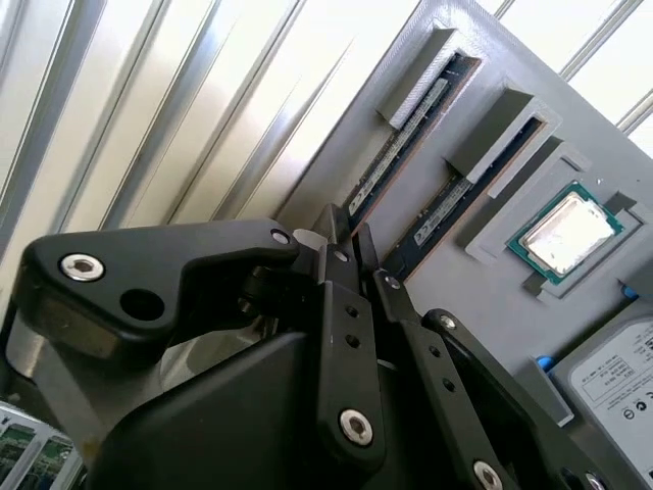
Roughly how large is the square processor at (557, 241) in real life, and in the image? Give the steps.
Physical span ≈ 3.6 cm
Edge pixels: (532, 265), (598, 204)
Apparent span = sqrt((598 - 532)^2 + (265 - 204)^2) = 90 px
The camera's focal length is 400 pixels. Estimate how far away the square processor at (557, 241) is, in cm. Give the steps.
Depth = focal length * physical span / apparent span = 400 * 3.6 / 90 = 16.0 cm
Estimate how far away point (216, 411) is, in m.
0.061
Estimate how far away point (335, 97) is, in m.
0.157
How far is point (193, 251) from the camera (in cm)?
8.6
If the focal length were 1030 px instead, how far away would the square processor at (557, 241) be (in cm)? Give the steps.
Depth = focal length * physical span / apparent span = 1030 * 3.6 / 90 = 41.2 cm
